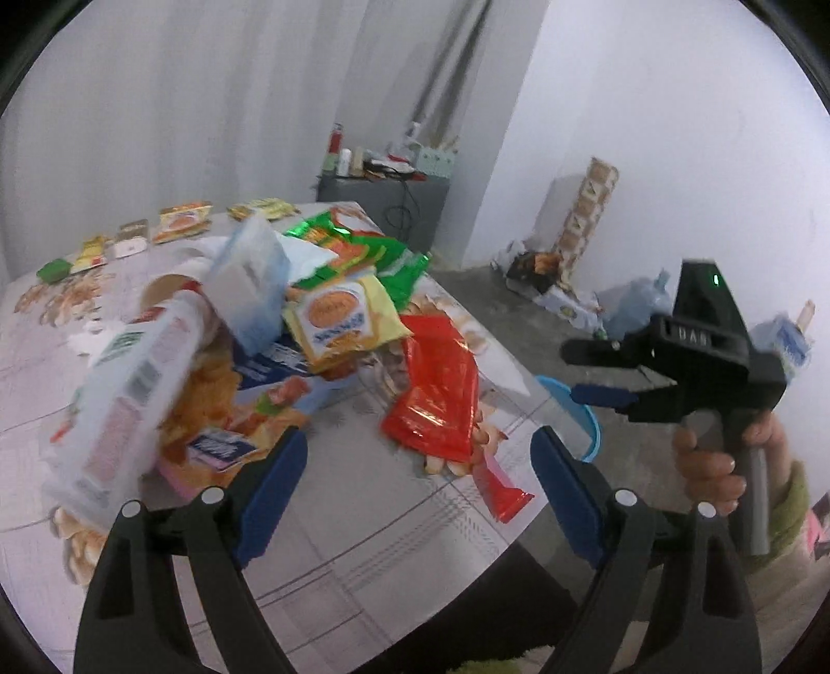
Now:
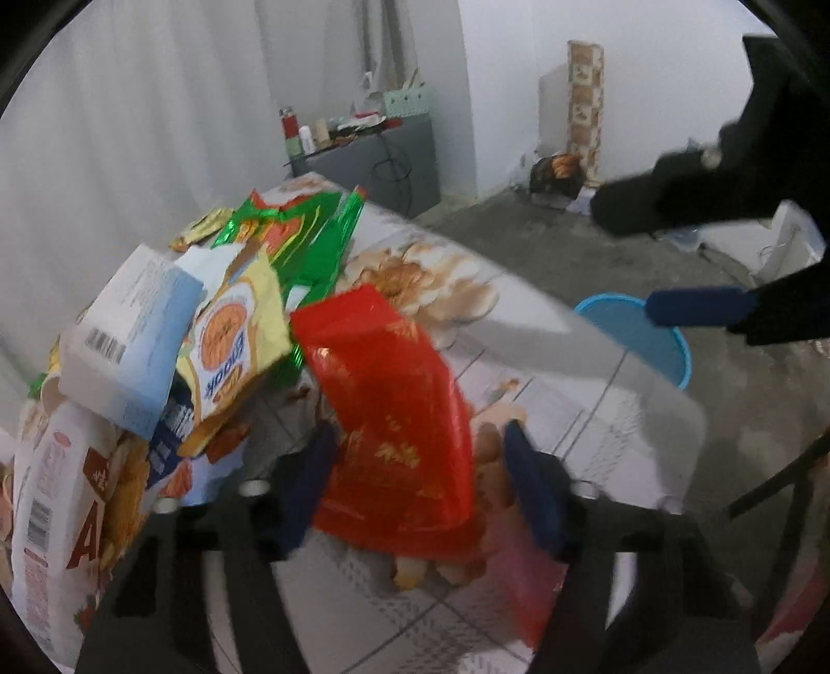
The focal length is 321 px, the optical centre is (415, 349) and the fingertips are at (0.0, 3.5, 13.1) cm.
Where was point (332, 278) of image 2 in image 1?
[404, 302]
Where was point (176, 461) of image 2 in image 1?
[284, 375]
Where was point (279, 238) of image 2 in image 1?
[343, 253]
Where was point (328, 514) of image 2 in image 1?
[392, 425]
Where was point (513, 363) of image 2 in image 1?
[492, 381]
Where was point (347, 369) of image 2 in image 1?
[422, 354]
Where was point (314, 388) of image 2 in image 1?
[379, 362]
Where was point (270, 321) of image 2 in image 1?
[392, 314]
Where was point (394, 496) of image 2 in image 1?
[433, 425]
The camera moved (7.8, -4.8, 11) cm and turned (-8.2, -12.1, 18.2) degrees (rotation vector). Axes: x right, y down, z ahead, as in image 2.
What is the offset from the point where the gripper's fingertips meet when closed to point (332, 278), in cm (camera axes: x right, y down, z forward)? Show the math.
In image 1: (404, 302)
Lens distortion: small
With the camera's turn undone = (404, 302) rotated by (8.2, 12.1, -18.2) degrees = (450, 249)
Shift in x = 450 - 332 = 118 px
Pixels from centre = 450 - 415 = 35 px
Depth = (focal length · move right - pixels from centre · move ahead) / shift = (321 · 7.8 - 35 · 11) / 118 = (2503.8 - 385) / 118 = 2118.8 / 118 = 18.0 cm
Right of the camera ≈ -4.9 cm
Down from the camera ≈ -4.2 cm
Offset = (right, down, depth) - fingertips = (-4.9, -4.2, 18.0) - (0.0, 3.5, 13.1) = (-4.9, -7.7, 4.9) cm
Between the fingers? no
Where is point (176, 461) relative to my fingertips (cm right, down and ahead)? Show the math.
In image 1: (284, 375)
Lens distortion: too large to triangulate
Depth by eye ≈ 12.0 cm
Right of the camera ≈ -11.9 cm
Down from the camera ≈ 5.6 cm
Offset = (right, down, depth) - fingertips = (-11.9, 5.6, 12.0) - (0.0, 3.5, 13.1) = (-11.9, 2.1, -1.1) cm
Between the fingers? no
